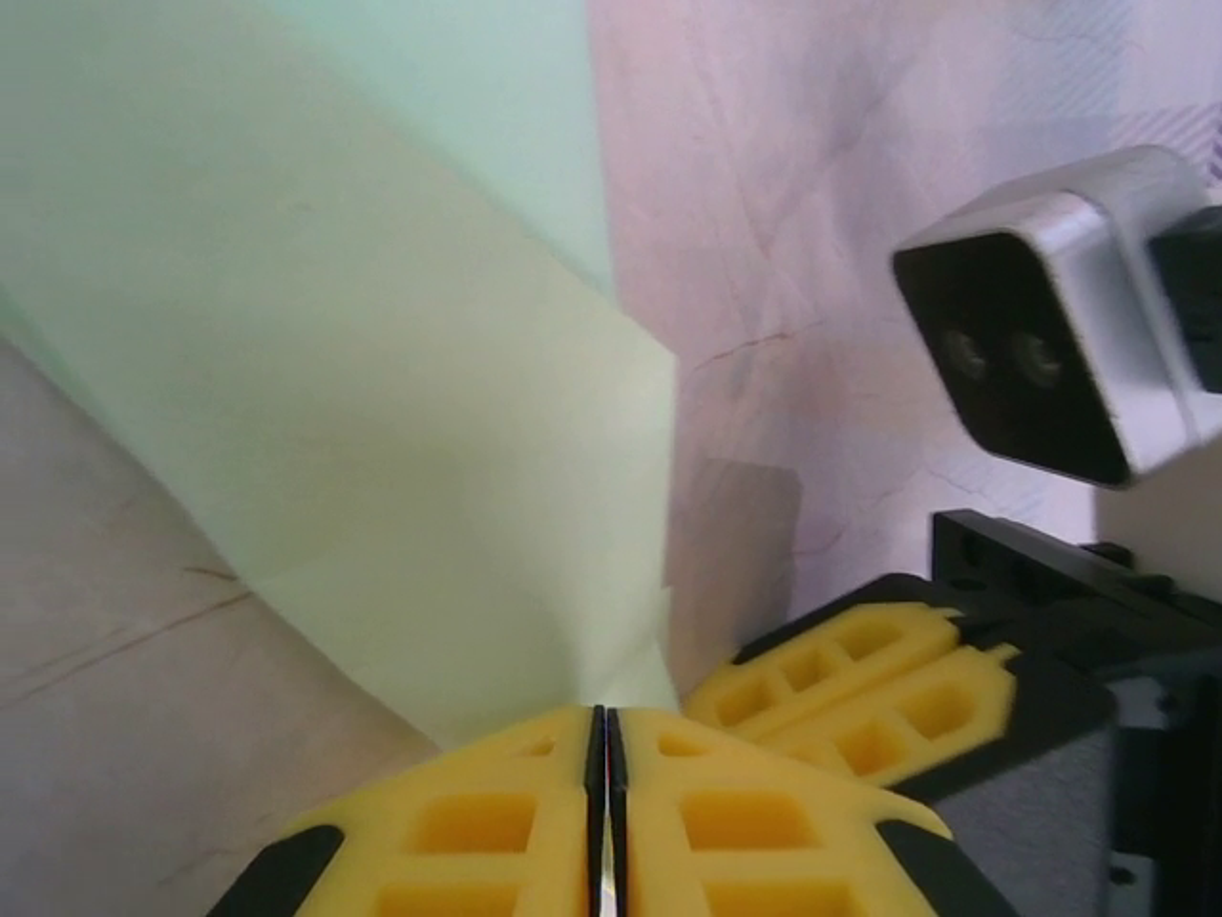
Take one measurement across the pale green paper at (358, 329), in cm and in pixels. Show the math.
Physical span: about 4.4 cm
Edges: (195, 518), (477, 193)
Span in pixels = sqrt((477 - 195)^2 + (518 - 193)^2) = 430 px
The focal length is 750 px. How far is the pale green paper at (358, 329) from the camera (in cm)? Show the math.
Depth = focal length * physical span / span in pixels = 750 * 4.4 / 430 = 7.7 cm
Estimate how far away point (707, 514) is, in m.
0.128
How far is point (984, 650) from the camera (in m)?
0.108
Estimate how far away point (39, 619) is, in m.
0.061
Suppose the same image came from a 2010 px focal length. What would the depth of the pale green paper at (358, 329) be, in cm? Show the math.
Depth = focal length * physical span / span in pixels = 2010 * 4.4 / 430 = 20.6 cm
